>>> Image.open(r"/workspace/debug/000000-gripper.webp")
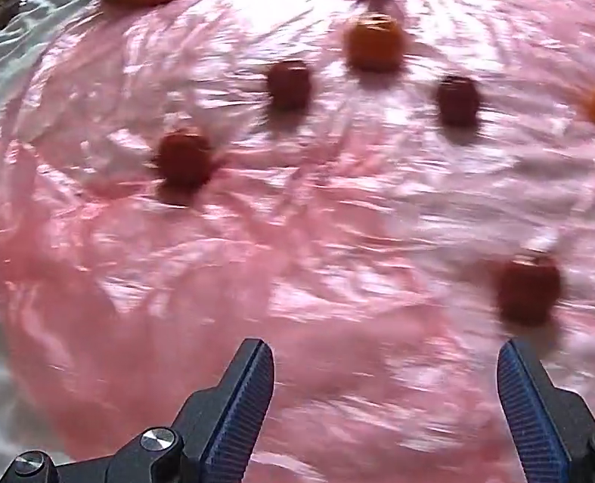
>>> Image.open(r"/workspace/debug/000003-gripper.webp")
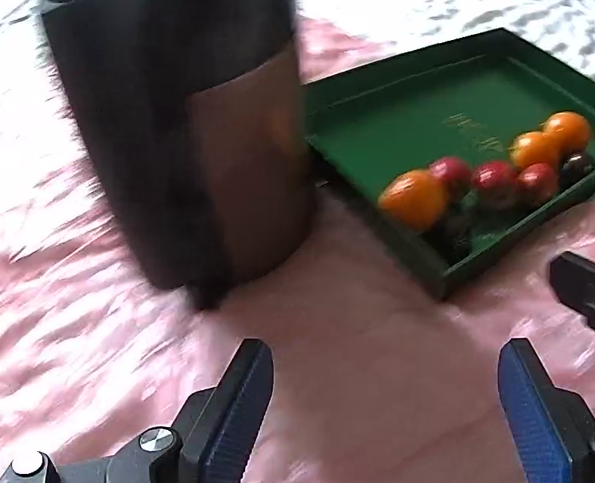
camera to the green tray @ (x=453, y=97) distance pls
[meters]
0.421

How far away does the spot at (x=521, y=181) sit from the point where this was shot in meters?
0.313

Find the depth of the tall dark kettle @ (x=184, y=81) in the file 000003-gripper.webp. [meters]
0.191

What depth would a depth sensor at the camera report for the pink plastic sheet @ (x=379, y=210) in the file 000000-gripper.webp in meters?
0.233

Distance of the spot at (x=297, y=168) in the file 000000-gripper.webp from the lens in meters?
0.258

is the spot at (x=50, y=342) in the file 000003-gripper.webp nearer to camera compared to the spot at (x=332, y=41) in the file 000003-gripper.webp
yep

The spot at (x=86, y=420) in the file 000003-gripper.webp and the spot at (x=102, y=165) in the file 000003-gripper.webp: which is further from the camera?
spot at (x=86, y=420) in the file 000003-gripper.webp

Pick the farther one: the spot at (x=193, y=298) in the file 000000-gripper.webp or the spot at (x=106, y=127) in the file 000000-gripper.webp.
spot at (x=106, y=127) in the file 000000-gripper.webp

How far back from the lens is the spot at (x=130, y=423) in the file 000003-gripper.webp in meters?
0.222

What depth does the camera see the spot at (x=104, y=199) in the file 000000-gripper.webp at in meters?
0.257

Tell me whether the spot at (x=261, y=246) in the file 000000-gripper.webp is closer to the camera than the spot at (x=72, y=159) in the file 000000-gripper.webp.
yep

